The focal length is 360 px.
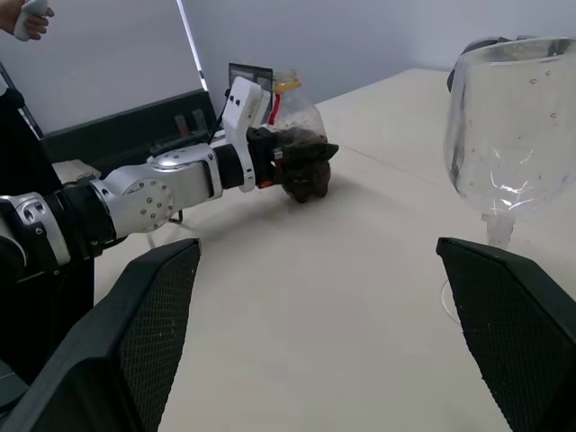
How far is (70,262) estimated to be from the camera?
32.0cm

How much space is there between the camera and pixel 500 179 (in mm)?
184

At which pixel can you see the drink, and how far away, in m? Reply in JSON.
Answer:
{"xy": [305, 171], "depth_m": 0.410}

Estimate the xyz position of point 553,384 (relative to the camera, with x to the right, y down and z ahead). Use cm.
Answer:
(4.6, 2.9, 6.0)

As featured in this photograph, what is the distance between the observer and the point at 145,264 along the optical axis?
7.7cm

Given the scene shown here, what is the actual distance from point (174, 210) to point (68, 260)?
104 millimetres

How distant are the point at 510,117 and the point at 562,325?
14.0 centimetres

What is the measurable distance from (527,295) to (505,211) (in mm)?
143

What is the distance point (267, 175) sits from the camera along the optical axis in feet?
1.305

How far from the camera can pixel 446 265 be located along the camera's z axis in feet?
0.325

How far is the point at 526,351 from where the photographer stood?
6.7cm

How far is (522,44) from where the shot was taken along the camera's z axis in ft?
0.584

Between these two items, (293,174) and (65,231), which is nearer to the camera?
(65,231)

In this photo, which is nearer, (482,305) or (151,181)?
(482,305)

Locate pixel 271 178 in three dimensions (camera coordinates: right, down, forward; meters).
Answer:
(-0.014, -0.042, 0.402)

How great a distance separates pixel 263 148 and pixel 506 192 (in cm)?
25.0

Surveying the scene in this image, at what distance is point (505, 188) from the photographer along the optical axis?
0.605 ft

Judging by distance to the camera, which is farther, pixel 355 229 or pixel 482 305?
pixel 355 229
